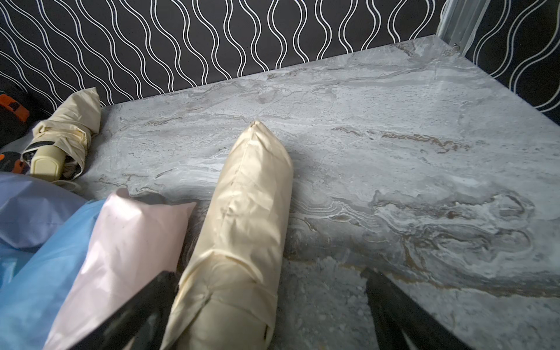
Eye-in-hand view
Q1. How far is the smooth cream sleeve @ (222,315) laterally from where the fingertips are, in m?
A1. 0.024m left.

